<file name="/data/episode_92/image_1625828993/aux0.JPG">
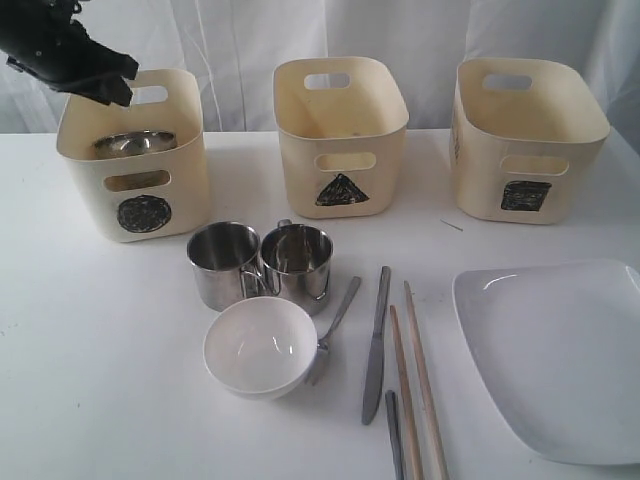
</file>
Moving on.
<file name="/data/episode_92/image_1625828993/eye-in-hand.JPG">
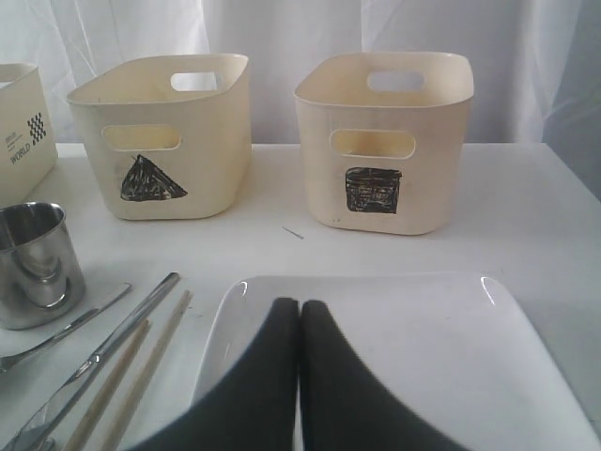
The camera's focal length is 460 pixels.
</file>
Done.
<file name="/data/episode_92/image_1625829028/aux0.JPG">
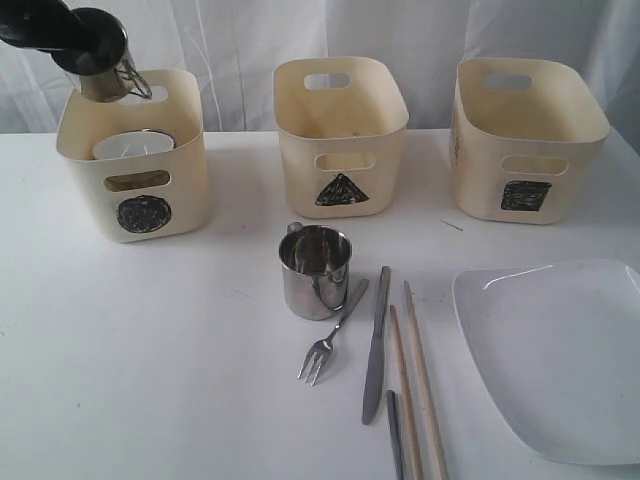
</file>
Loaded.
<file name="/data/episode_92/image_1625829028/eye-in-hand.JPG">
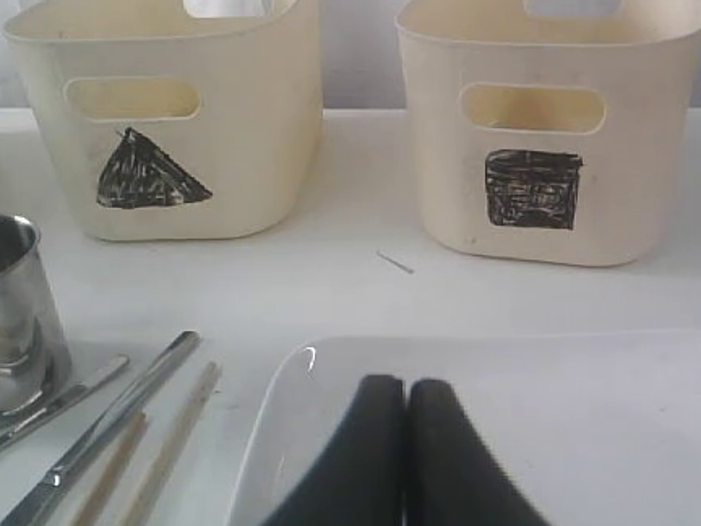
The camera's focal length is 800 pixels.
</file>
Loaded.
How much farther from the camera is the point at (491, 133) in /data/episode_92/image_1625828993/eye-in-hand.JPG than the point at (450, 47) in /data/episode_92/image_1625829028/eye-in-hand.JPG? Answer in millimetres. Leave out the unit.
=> 343
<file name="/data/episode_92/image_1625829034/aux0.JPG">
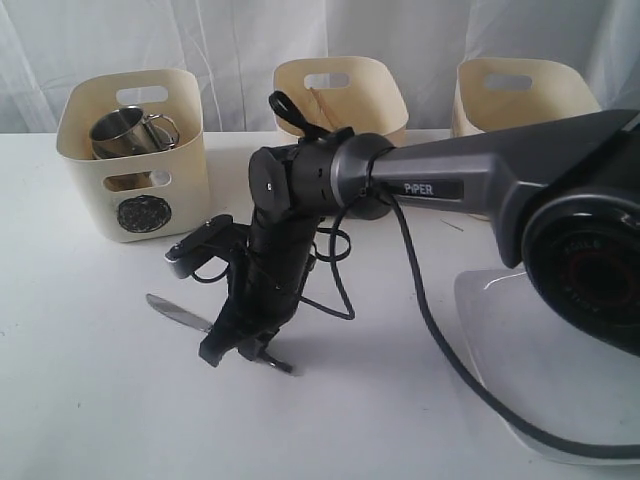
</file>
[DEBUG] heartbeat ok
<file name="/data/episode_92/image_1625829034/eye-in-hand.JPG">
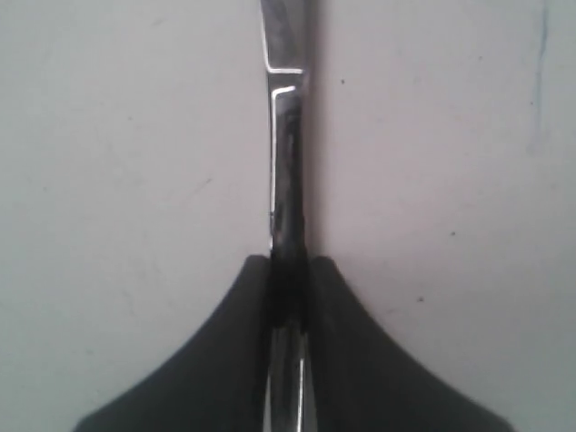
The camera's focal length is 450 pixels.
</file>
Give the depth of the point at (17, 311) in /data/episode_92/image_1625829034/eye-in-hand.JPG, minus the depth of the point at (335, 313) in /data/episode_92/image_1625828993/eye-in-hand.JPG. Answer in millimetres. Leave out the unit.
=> -266
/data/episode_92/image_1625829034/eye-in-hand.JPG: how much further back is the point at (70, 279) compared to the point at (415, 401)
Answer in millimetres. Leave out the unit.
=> 69
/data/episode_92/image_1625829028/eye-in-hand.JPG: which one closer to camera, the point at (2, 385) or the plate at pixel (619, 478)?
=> plate at pixel (619, 478)
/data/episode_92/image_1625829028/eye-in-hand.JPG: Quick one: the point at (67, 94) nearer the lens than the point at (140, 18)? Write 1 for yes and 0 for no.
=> 1
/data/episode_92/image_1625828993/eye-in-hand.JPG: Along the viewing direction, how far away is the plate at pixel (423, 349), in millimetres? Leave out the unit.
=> 368
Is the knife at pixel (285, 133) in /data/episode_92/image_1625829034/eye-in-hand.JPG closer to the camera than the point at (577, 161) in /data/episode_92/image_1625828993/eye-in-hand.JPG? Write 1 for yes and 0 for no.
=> 1
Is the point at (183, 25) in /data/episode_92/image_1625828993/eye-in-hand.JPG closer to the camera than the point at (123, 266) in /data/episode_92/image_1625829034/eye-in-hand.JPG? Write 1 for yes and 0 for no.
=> 0
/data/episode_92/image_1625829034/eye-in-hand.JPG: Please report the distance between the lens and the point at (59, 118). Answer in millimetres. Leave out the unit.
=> 129
